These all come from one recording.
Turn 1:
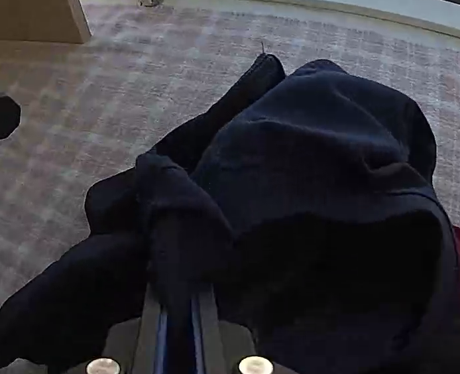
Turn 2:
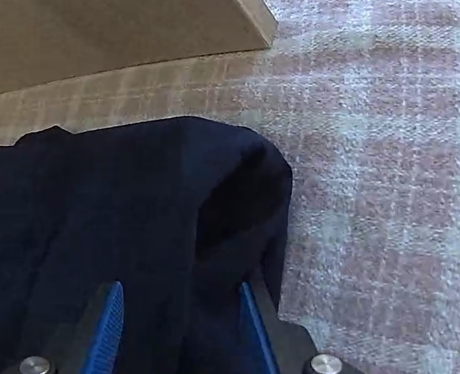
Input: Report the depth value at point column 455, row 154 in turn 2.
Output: ~13.5 cm
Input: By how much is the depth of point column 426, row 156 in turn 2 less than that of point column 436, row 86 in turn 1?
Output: 17.7 cm
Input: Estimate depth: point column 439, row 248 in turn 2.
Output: ~13.0 cm
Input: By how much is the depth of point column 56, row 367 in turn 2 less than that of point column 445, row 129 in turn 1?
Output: 22.1 cm
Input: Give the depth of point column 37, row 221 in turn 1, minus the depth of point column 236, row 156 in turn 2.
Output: 14.4 cm
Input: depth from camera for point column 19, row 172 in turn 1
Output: ~32.9 cm
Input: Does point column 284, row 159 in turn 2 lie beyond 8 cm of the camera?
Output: yes
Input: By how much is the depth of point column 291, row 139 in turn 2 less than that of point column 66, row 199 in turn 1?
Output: 13.2 cm
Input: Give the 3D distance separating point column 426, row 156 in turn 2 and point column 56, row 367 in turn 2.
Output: ~13.8 cm
